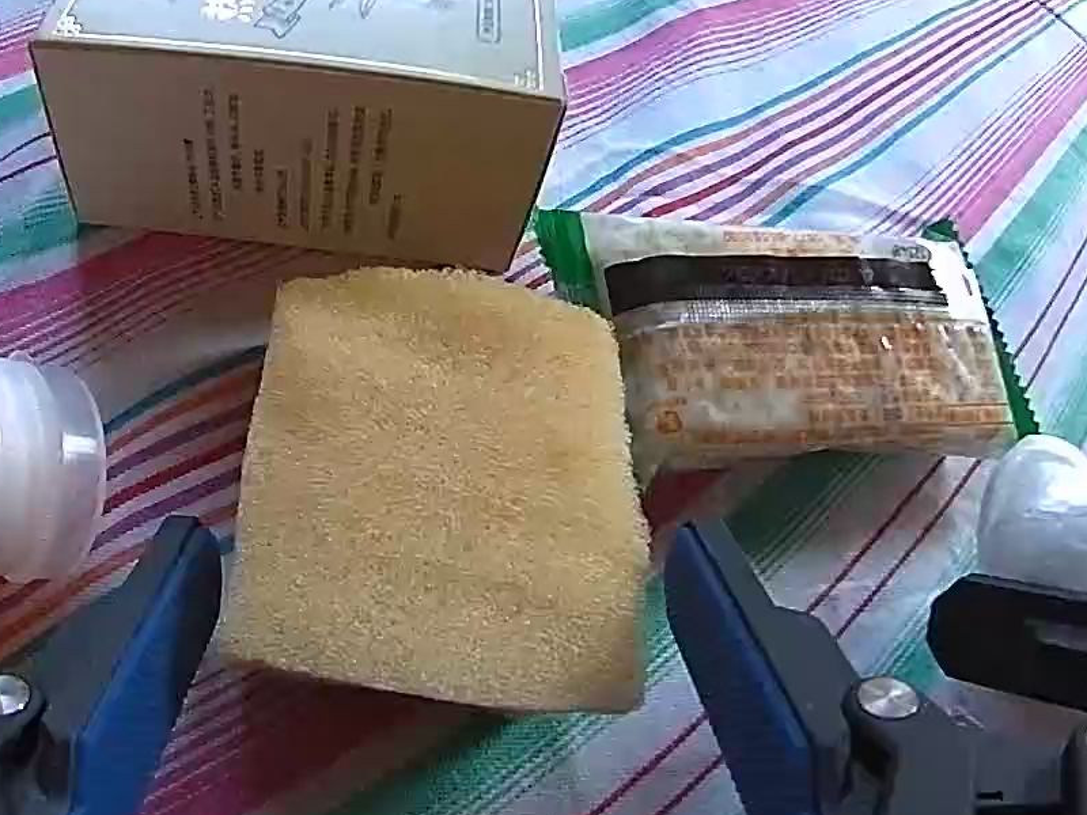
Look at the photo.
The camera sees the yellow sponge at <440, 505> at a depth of 10.7cm.
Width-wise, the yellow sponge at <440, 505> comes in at 5.5cm.
